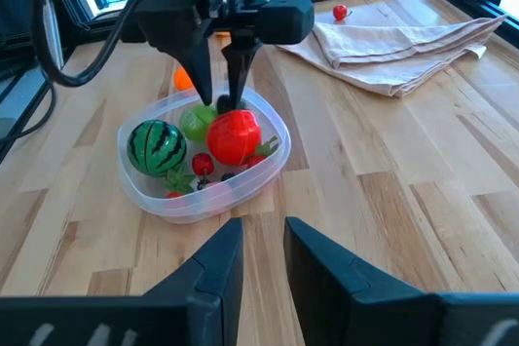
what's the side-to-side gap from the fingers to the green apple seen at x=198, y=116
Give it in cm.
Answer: It's 5.4 cm left.
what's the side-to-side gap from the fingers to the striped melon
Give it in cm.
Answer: It's 8.9 cm left.
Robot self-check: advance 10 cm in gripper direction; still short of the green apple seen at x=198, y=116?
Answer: yes
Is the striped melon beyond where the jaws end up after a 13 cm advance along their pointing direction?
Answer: yes
